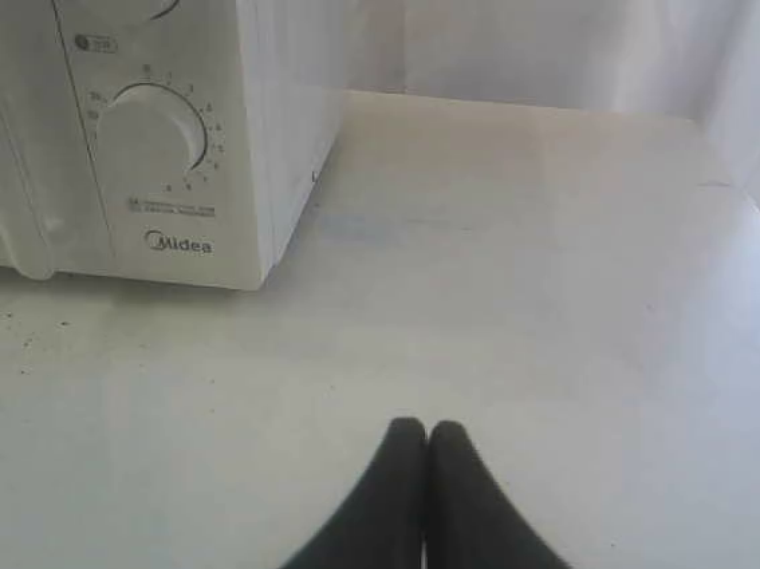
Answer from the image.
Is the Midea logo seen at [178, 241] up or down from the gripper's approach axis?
Down.
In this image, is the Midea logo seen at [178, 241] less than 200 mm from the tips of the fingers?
No.
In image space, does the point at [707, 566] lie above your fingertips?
No.
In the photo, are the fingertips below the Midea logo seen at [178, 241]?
Yes.
